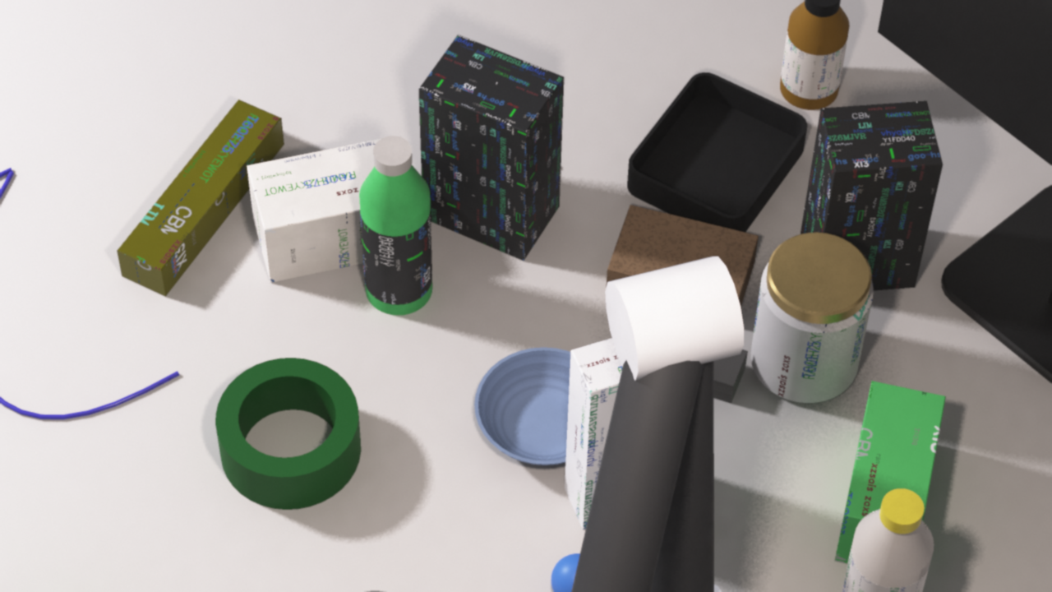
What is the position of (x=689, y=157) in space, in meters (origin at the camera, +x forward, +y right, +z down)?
(2.207, 0.142, -0.120)

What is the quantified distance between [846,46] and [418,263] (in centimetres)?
48.1

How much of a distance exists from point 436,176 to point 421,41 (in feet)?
0.719

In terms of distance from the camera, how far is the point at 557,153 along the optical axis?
2.108 metres

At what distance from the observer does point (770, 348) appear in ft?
6.629

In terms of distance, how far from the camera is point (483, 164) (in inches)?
81.30

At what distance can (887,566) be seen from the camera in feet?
6.020

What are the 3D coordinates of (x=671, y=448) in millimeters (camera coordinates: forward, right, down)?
(1590, 90, 95)

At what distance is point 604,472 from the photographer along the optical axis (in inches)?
63.09

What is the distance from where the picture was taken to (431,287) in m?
2.115

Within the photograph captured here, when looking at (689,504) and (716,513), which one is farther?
(716,513)

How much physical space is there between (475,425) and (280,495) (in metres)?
0.171

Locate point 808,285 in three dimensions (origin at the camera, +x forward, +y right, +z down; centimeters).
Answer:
(197.7, 21.9, -0.8)

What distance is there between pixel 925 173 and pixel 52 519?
734mm

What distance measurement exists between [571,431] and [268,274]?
341 mm

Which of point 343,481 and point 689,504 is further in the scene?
point 343,481

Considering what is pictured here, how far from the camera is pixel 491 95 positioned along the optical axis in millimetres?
2027

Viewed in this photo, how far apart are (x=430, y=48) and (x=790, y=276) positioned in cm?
46.6

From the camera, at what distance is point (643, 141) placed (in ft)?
7.153

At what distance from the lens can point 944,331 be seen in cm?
210.5
